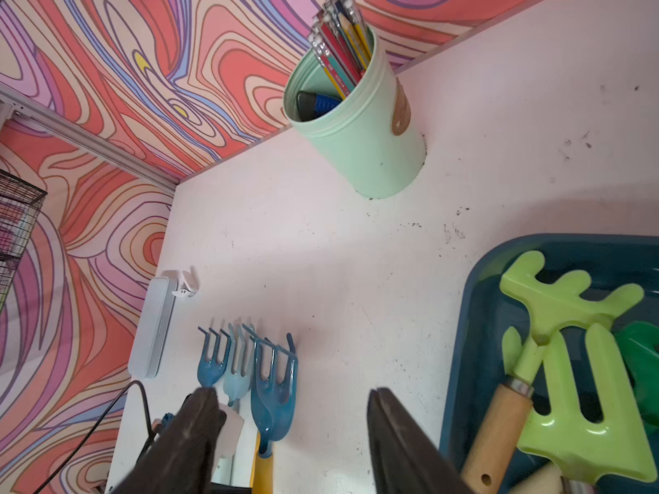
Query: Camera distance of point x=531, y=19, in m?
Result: Approximately 0.354 meters.
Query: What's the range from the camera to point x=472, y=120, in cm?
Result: 35.4 centimeters.
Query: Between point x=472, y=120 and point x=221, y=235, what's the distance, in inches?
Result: About 18.7 inches.
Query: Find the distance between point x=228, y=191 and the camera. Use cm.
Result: The depth is 60.9 centimeters.
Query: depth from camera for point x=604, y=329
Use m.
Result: I'd say 0.226 meters.
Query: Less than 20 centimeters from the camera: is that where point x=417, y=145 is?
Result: no
